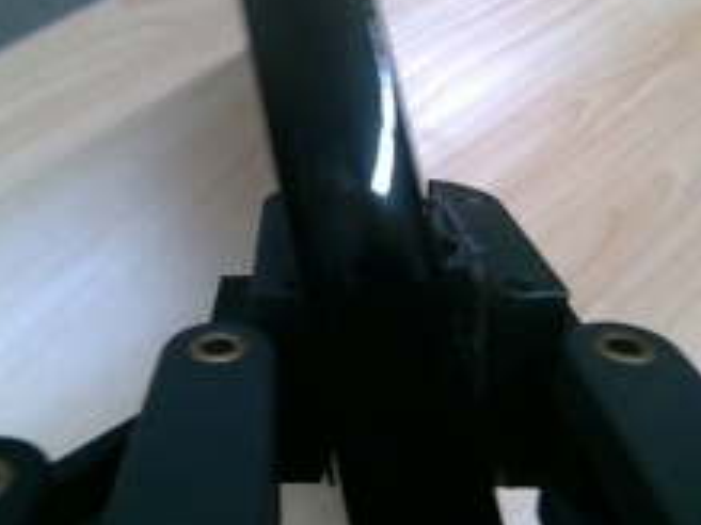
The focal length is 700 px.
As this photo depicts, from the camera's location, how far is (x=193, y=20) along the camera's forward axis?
35.6 centimetres

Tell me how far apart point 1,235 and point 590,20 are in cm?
34.8

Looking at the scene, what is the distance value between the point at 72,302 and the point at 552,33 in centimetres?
30.5

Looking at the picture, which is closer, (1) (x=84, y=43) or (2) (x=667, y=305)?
(1) (x=84, y=43)

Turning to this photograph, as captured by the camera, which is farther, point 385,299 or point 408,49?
point 408,49

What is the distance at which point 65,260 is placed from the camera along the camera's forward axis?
12.80 inches

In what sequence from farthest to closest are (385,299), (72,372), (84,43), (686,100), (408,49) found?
(686,100), (408,49), (84,43), (72,372), (385,299)

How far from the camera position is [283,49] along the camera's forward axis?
0.263 ft

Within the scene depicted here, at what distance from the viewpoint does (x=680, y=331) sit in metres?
0.40

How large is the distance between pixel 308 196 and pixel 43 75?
0.31 metres

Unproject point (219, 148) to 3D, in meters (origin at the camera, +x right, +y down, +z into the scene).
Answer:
(-0.068, -0.058, 0.350)

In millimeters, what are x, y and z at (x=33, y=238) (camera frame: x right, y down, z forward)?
(-153, -11, 323)

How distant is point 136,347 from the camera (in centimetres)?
32.8

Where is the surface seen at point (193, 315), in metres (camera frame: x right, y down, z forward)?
(-0.077, 0.026, 0.336)

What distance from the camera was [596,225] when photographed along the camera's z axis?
1.298 feet

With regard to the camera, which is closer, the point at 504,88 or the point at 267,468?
the point at 267,468

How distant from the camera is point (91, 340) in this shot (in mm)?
323

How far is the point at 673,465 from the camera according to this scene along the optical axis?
5.9cm

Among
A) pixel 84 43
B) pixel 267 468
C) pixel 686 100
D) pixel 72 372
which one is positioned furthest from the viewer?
pixel 686 100

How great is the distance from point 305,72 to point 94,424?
0.924ft

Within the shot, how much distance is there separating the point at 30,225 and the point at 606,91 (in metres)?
0.33

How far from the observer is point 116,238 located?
1.090 feet

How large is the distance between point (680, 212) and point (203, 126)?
0.900 feet
